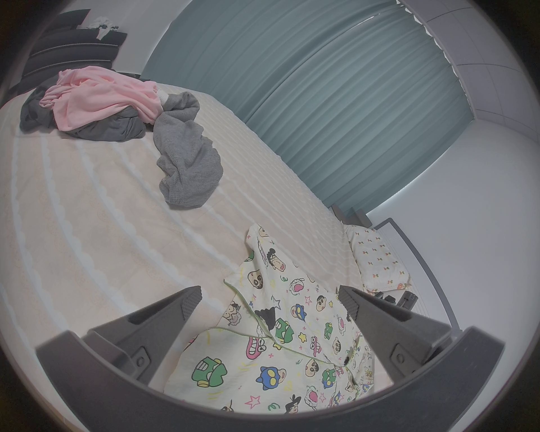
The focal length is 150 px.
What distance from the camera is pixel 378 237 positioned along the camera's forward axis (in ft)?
3.687

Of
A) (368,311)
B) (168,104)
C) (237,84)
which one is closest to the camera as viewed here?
(368,311)

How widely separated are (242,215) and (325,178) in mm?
1346

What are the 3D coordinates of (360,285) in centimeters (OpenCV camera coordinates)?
(54.8, 41.6, 73.1)

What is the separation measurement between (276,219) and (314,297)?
0.265 meters

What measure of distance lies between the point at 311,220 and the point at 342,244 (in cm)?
37.0

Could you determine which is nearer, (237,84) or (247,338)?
(247,338)

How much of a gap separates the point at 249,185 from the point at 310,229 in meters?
0.345

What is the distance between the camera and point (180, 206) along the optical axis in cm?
25.3

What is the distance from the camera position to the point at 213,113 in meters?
0.709

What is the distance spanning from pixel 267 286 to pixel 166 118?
450 millimetres

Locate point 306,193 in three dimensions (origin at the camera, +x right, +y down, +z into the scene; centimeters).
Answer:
(26.9, -16.1, 102.2)

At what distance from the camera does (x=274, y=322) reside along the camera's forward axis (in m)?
0.220

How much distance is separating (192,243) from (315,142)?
1.420 meters

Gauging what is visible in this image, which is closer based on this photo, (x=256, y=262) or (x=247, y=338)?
(x=247, y=338)

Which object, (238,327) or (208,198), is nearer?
(238,327)

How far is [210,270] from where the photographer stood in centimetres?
22.3

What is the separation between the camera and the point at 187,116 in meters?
0.338

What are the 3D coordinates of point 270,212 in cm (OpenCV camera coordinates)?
(0.5, -1.3, 48.6)

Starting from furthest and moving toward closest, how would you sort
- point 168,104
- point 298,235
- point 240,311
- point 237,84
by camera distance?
1. point 237,84
2. point 298,235
3. point 168,104
4. point 240,311

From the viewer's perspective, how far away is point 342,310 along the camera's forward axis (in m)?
0.406

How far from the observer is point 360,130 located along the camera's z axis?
1.131 meters

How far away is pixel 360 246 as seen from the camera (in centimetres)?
101.0
